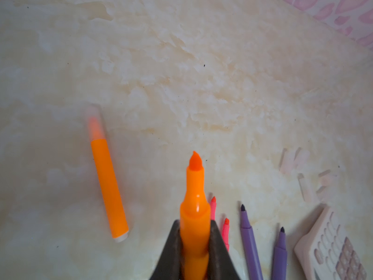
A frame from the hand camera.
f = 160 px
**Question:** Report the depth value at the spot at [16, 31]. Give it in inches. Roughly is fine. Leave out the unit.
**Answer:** 7

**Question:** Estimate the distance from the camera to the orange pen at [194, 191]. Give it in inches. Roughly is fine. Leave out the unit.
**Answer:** 3

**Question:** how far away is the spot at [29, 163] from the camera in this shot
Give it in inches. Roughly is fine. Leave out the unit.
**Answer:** 6

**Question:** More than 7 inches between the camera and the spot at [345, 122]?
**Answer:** yes

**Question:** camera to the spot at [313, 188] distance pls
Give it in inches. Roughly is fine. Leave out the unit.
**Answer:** 10

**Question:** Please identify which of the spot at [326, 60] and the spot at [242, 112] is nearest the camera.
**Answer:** spot at [242, 112]

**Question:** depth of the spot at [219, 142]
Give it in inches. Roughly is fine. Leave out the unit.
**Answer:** 9

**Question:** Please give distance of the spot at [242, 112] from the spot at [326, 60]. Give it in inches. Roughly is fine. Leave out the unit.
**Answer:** 13

